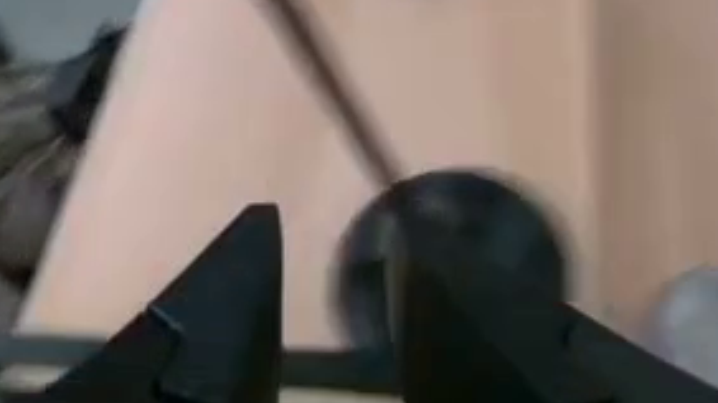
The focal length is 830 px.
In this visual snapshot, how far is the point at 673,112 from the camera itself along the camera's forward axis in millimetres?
416

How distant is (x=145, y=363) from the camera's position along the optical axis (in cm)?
6.6

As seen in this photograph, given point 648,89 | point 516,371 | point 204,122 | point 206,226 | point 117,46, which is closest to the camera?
point 516,371

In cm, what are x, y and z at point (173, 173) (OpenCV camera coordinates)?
(-6.8, -1.0, 29.7)

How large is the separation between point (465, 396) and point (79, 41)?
2095 millimetres

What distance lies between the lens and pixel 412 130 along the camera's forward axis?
0.901 ft

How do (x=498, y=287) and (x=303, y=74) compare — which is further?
(x=303, y=74)

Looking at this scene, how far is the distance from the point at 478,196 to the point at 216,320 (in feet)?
0.583

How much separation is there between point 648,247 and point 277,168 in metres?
0.189

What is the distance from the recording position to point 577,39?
0.271 m

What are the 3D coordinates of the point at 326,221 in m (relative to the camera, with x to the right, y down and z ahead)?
(-0.011, 0.006, 0.266)

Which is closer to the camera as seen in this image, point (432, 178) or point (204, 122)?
point (432, 178)

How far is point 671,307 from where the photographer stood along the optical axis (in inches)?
14.52

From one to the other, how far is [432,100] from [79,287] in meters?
0.138

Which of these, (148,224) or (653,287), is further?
(653,287)

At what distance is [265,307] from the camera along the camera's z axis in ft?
0.261

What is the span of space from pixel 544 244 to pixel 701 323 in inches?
6.32

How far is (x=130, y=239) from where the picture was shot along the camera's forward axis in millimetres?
288

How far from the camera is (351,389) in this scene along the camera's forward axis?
23.4 cm

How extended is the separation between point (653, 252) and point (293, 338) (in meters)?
0.203

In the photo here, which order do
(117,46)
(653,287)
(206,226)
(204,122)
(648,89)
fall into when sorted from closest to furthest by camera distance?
1. (206,226)
2. (204,122)
3. (653,287)
4. (648,89)
5. (117,46)

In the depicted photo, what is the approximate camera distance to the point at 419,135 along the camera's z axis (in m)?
0.272

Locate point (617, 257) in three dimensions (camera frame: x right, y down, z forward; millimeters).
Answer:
(114, 24, 389)
